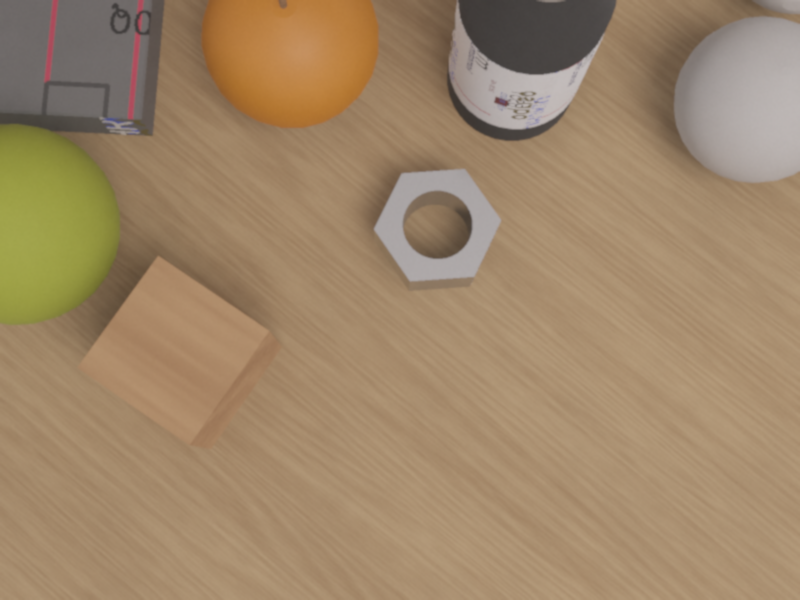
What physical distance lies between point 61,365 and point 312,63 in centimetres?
14.1

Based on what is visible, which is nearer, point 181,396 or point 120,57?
point 181,396

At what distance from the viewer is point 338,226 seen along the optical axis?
1.346 feet

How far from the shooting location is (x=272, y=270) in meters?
0.407

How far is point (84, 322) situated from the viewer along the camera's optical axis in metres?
0.404

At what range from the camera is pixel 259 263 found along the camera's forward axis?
0.408 metres

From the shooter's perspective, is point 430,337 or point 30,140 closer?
point 30,140

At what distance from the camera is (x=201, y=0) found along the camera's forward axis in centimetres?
42.3

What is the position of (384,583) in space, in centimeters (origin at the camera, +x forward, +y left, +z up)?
(39.0, 0.5, -9.9)

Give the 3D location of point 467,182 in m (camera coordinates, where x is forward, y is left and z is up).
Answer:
(0.392, -0.024, 0.041)

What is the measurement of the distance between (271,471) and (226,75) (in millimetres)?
138

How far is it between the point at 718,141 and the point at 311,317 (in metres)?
0.153

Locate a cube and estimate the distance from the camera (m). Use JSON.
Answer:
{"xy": [181, 355], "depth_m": 0.358}

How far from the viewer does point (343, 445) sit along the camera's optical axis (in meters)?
0.398

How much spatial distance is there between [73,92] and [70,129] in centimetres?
1.9

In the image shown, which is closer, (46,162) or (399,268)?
(46,162)

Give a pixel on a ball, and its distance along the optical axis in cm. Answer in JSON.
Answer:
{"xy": [743, 100], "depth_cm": 36.5}

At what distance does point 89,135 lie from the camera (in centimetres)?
41.5

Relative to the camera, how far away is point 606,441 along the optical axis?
399 mm
